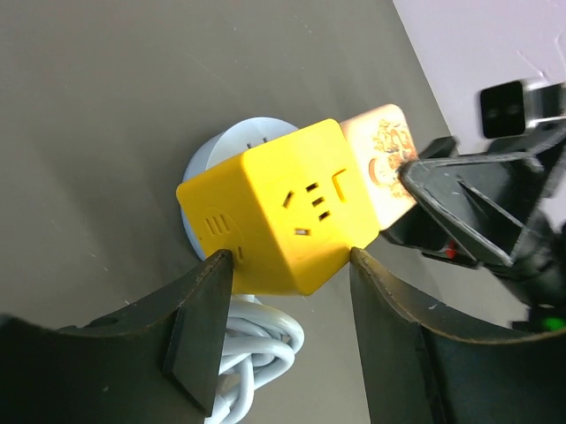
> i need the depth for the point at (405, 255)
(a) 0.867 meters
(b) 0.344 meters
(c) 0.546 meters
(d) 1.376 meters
b
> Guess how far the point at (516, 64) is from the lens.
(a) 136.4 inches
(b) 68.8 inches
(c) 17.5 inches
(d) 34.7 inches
c
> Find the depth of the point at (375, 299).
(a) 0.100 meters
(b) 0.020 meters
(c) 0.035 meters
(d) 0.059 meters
a
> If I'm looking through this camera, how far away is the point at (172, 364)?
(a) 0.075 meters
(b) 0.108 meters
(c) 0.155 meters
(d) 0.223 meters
a
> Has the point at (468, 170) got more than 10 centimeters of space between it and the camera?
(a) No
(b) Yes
b
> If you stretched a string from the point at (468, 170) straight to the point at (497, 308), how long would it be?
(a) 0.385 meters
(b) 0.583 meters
a
